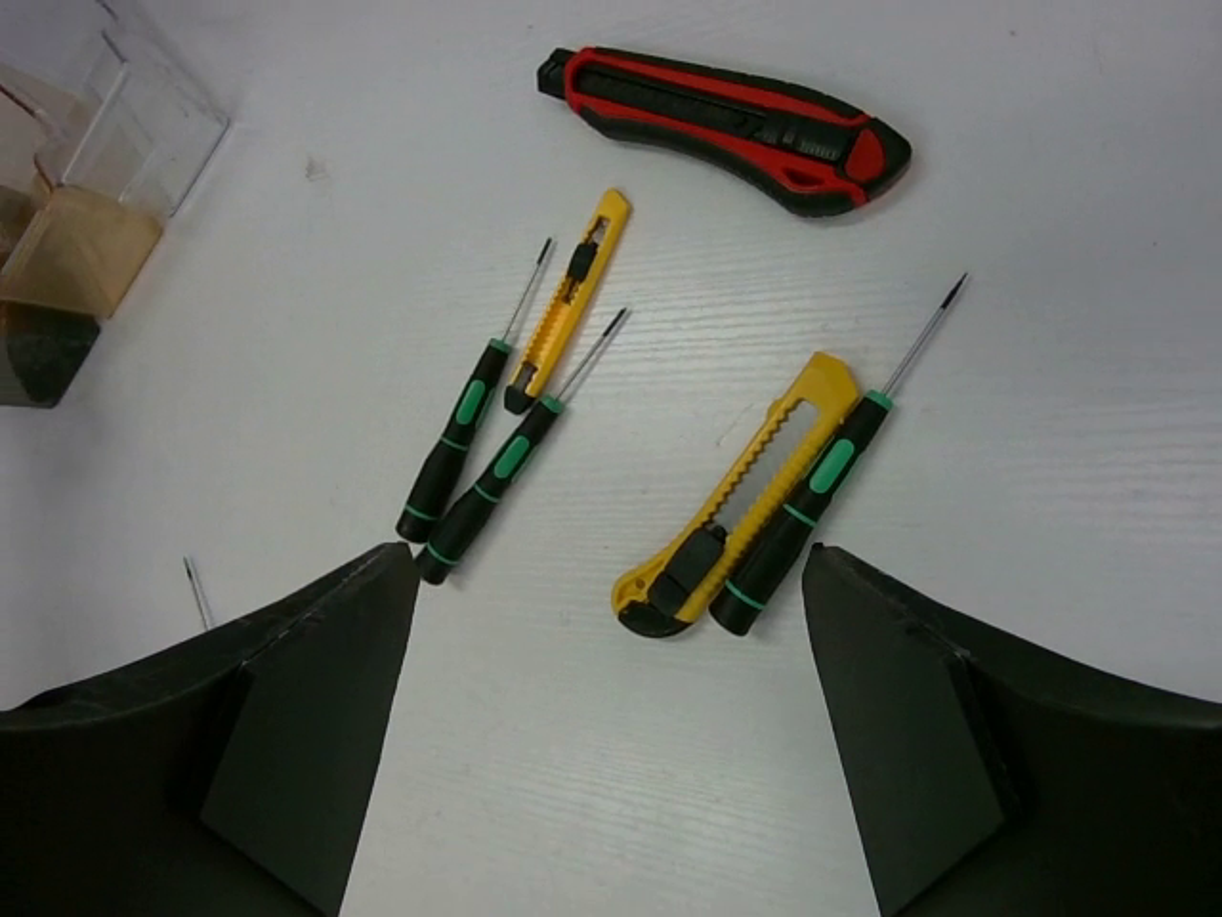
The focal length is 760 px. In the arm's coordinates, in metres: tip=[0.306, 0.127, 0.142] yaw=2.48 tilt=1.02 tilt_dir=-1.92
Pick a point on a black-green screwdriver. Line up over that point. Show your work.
Black-green screwdriver: at (793, 507)
Where the gripper would land: (772, 543)
Offset right in the picture ≈ 0.007 m
Offset up in the picture ≈ 0.012 m
Picture right, in the arm's axes = (cos(yaw), sin(yaw)) = (cos(2.48), sin(2.48)) = (-0.789, 0.614)
Picture up, in the arm's axes = (-sin(yaw), cos(yaw)) = (-0.614, -0.789)
Move = offset right · picture right + offset up · picture up = 0.007 · (-0.789, 0.614) + 0.012 · (-0.614, -0.789) = (-0.013, -0.005) m
Target = tip + move = (0.306, 0.127) + (-0.013, -0.005) = (0.293, 0.122) m
Distance to move = √((-0.013)² + (-0.005)²) = 0.014 m
Lined up before moving (within 0.02 m)? 0.014 < 0.02, so yes
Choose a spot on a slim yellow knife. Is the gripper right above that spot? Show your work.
Slim yellow knife: at (569, 298)
Where the gripper would land: (772, 543)
Offset right in the picture ≈ -0.086 m
Offset up in the picture ≈ 0.100 m
Picture right, in the arm's axes = (cos(yaw), sin(yaw)) = (cos(2.48), sin(2.48)) = (-0.789, 0.614)
Picture up, in the arm's axes = (-sin(yaw), cos(yaw)) = (-0.614, -0.789)
Move = offset right · picture right + offset up · picture up = -0.086 · (-0.789, 0.614) + 0.100 · (-0.614, -0.789) = (0.006, -0.132) m
Target = tip + move = (0.306, 0.127) + (0.006, -0.132) = (0.312, -0.005) m
Distance to move = √(0.006² + (-0.132)²) = 0.132 m
Lined up (within 0.02 m)? 0.132 ≥ 0.02, so no
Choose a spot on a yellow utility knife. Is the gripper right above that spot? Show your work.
Yellow utility knife: at (736, 491)
Where the gripper would land: (772, 543)
Offset right in the picture ≈ -0.017 m
Offset up in the picture ≈ 0.018 m
Picture right, in the arm's axes = (cos(yaw), sin(yaw)) = (cos(2.48), sin(2.48)) = (-0.789, 0.614)
Picture up, in the arm's axes = (-sin(yaw), cos(yaw)) = (-0.614, -0.789)
Move = offset right · picture right + offset up · picture up = -0.017 · (-0.789, 0.614) + 0.018 · (-0.614, -0.789) = (0.002, -0.025) m
Target = tip + move = (0.306, 0.127) + (0.002, -0.025) = (0.308, 0.102) m
Distance to move = √(0.002² + (-0.025)²) = 0.025 m
Lined up (within 0.02 m)? 0.025 ≥ 0.02, so no
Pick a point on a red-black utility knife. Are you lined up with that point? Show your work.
Red-black utility knife: at (724, 104)
Where the gripper would land: (772, 543)
Offset right in the picture ≈ -0.013 m
Offset up in the picture ≈ 0.161 m
Picture right, in the arm's axes = (cos(yaw), sin(yaw)) = (cos(2.48), sin(2.48)) = (-0.789, 0.614)
Picture up, in the arm's axes = (-sin(yaw), cos(yaw)) = (-0.614, -0.789)
Move = offset right · picture right + offset up · picture up = -0.013 · (-0.789, 0.614) + 0.161 · (-0.614, -0.789) = (-0.089, -0.135) m
Target = tip + move = (0.306, 0.127) + (-0.089, -0.135) = (0.217, -0.008) m
Distance to move = √((-0.089)² + (-0.135)²) = 0.162 m
Lined up (within 0.02 m)? 0.162 ≥ 0.02, so no
